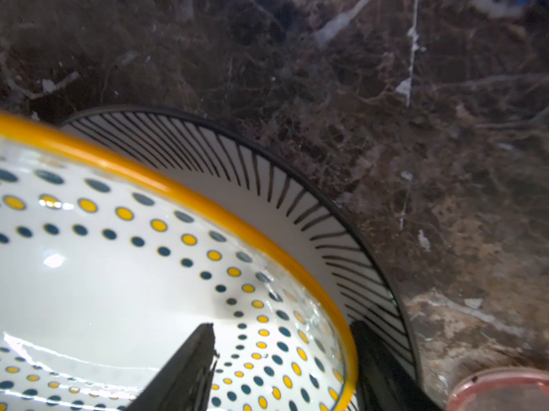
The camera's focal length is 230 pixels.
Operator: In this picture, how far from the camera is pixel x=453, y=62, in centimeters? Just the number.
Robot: 7.9
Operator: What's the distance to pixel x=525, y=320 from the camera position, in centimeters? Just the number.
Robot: 9.7
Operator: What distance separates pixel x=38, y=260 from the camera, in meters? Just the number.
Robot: 0.097
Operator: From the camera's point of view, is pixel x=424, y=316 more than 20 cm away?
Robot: Nope.
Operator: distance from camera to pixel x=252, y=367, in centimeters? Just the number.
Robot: 11.9
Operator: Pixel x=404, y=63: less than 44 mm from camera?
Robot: Nope.
